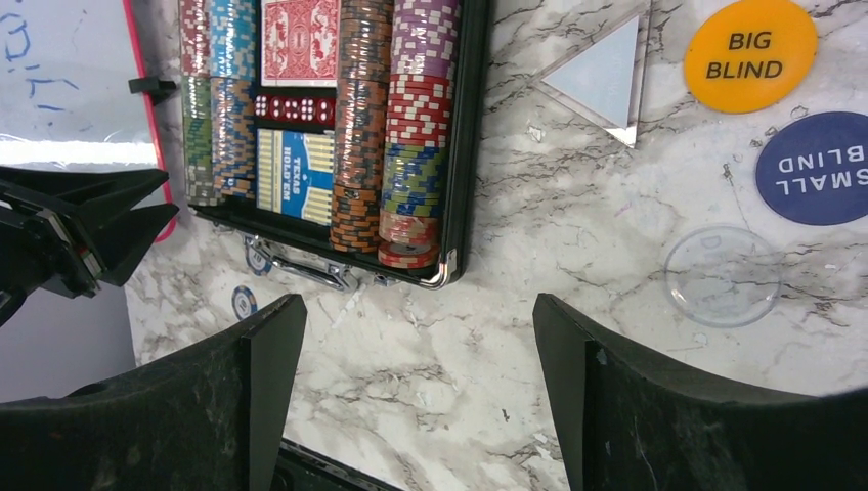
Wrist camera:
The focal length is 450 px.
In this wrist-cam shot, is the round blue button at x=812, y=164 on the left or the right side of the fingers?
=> right
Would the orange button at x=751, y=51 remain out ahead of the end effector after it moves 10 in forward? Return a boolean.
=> False
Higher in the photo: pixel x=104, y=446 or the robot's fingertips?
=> The robot's fingertips
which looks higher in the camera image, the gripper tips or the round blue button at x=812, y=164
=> The round blue button at x=812, y=164
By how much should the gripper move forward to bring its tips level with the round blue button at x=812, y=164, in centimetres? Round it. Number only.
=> 7
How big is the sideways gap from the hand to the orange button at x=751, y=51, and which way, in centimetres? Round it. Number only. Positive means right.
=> 15
